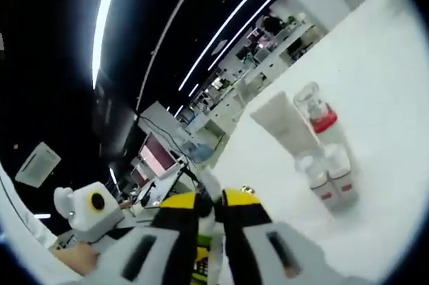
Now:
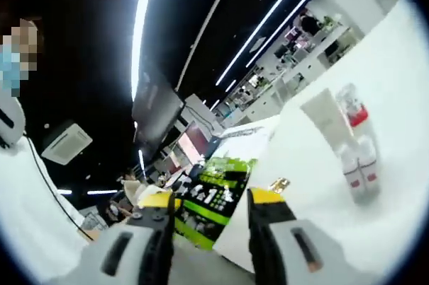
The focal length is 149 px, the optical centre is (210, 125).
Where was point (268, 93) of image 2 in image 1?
[230, 95]
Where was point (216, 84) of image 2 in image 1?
[179, 89]
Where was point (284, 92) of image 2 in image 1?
[246, 93]
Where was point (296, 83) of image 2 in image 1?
[259, 83]
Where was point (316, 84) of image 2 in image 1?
[276, 84]
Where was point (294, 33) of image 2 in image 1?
[256, 34]
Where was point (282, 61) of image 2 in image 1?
[244, 62]
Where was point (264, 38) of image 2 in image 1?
[226, 41]
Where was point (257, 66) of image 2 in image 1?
[220, 68]
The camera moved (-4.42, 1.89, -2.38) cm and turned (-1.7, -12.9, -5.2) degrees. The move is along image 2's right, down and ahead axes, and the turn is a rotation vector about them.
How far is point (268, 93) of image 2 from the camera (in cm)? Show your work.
Match in image 1: (230, 95)
Lens distortion: small
With the camera's turn undone = (230, 95) rotated by (1.7, 12.9, 5.2) degrees = (269, 92)
Disparity in x = 269 − 268 = 1 px, too small to triangulate
Depth ≈ 269.5 cm
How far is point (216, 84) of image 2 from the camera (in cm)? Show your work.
Match in image 1: (179, 89)
Lens distortion: small
With the camera's turn undone = (179, 89) rotated by (1.7, 12.9, 5.2) degrees = (216, 84)
Disparity in x = 216 − 216 = 0 px, too small to triangulate
Depth ≈ 518.7 cm
